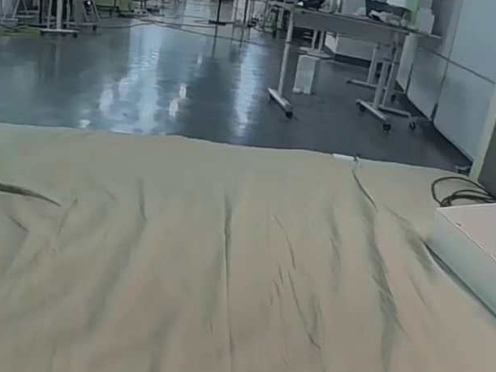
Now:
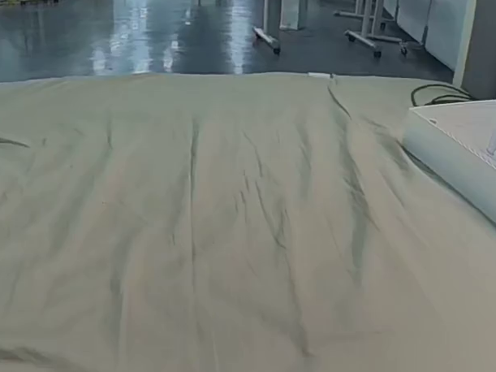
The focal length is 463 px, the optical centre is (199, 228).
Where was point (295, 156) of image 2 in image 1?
[325, 247]
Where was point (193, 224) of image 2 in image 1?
[230, 314]
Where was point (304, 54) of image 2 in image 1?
[315, 120]
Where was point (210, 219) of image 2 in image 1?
[246, 310]
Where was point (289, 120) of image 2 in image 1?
[317, 206]
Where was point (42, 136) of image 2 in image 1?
[73, 194]
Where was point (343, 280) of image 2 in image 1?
out of view
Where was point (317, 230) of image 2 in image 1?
[348, 330]
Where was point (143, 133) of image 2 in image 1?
[176, 205]
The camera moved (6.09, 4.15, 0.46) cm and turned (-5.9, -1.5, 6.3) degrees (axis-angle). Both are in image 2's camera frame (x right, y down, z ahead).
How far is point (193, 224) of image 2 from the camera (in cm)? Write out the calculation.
Match in image 1: (230, 314)
Lens distortion: small
Corrected for the turn = (230, 314) rotated by (5.9, 1.5, -6.3) degrees = (248, 261)
Disparity in x = 248 - 193 = 55 px
Pixels from centre = 248 - 199 = 49 px
Depth = (focal length * move right - pixels from centre * move ahead) / disparity = (463 * 6.09 - 49 * 0.46) / 55 = (2819.67 - 22.54) / 55 = 2797.13 / 55 = 50.9 cm
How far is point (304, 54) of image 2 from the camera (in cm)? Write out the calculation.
Match in image 1: (315, 120)
Lens distortion: too large to triangulate
Depth by eye ≈ 294.2 cm
